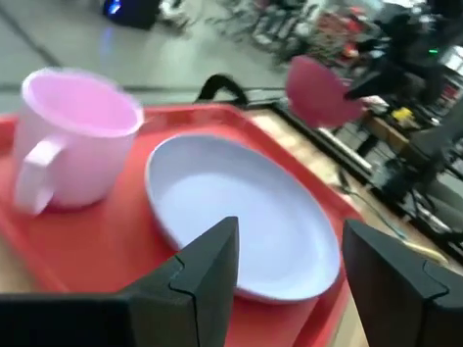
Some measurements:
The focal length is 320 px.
Depth to the mug, please. (Unit: millimetres) No need to be exact. Format: JSON
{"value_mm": 228}
how long is the thing, the mug
(Unit: millimetres) No need to be exact. Format: JSON
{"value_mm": 122}
